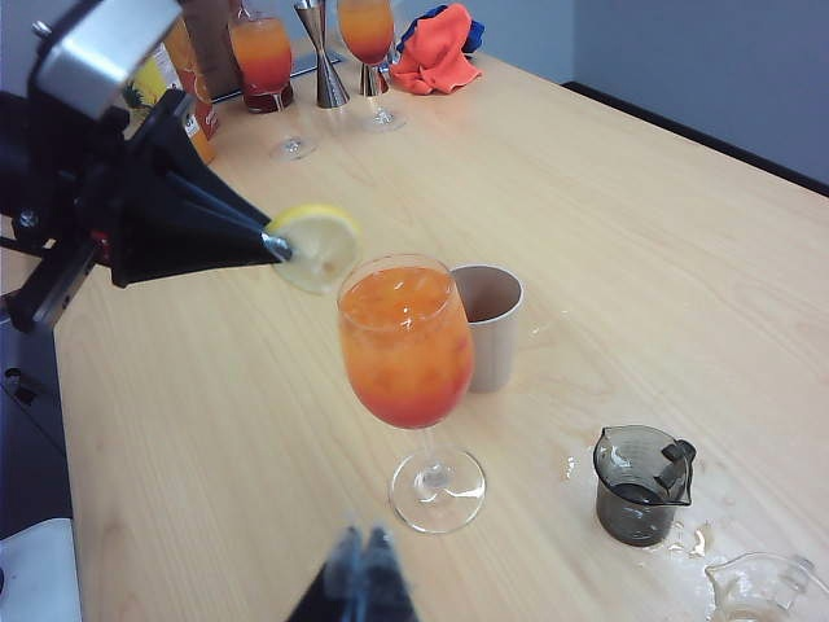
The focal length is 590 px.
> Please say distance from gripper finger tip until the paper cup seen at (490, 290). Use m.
about 0.417 m
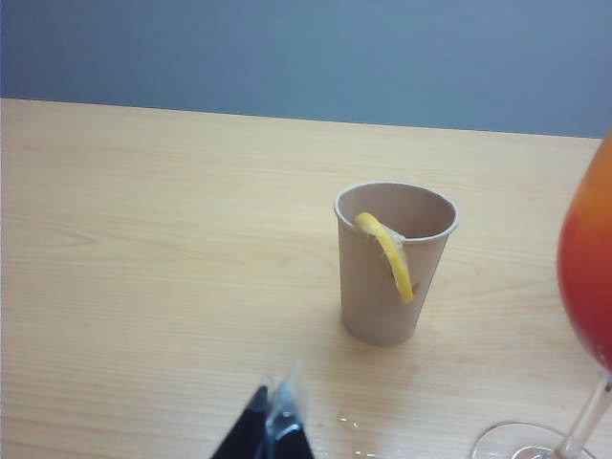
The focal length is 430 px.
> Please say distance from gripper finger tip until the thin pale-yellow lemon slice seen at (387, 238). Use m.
about 0.137 m
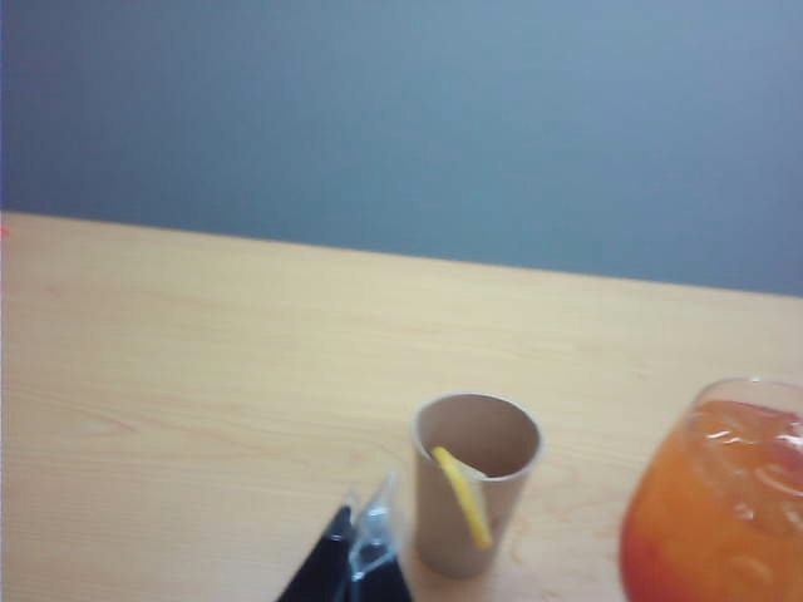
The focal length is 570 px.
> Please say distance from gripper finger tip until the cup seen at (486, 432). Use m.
about 0.276 m
